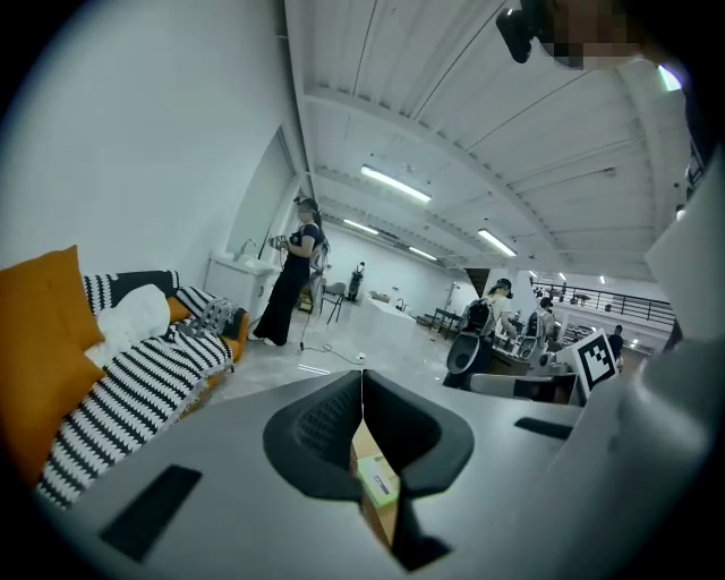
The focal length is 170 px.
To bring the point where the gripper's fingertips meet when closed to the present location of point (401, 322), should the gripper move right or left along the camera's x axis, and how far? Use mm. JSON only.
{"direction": "right", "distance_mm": 787}

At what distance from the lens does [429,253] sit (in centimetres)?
480.7

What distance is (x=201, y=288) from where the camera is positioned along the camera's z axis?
129.1 centimetres

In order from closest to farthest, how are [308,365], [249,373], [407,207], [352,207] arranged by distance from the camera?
[249,373] < [308,365] < [407,207] < [352,207]

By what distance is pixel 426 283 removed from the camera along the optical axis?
16.182 ft

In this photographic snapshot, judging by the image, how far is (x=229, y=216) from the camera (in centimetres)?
142.4

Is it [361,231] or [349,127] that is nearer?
[349,127]

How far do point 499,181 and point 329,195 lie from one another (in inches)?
152.34

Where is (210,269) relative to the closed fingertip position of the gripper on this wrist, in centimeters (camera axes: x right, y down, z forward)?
(-145.4, -22.4, 122.2)

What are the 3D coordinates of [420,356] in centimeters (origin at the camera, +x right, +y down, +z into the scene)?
(111.2, 129.5, 297.2)

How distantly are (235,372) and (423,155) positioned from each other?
3.327 m

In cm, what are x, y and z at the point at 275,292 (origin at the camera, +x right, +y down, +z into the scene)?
(-90.6, 6.4, 171.7)

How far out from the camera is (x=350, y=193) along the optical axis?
12.536ft

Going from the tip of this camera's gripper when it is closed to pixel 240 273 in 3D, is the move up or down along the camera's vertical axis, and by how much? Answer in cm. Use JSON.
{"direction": "up", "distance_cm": 17.7}

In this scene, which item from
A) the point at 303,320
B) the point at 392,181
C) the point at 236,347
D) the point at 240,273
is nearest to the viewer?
the point at 236,347

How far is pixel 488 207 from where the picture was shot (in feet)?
8.263

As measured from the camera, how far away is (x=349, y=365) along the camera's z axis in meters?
1.974

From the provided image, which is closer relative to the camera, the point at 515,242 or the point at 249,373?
the point at 249,373

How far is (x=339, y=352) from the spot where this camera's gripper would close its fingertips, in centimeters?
226.7

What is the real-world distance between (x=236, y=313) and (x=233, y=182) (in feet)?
4.121

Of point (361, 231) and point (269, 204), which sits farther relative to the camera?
point (361, 231)

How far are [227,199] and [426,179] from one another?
286.9cm

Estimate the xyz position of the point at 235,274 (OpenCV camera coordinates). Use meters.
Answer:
(-1.180, -0.114, 1.399)

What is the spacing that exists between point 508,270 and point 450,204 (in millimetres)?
2840

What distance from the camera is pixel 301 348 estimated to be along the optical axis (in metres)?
1.952

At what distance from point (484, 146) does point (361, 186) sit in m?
2.431

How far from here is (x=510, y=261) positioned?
155.25 inches
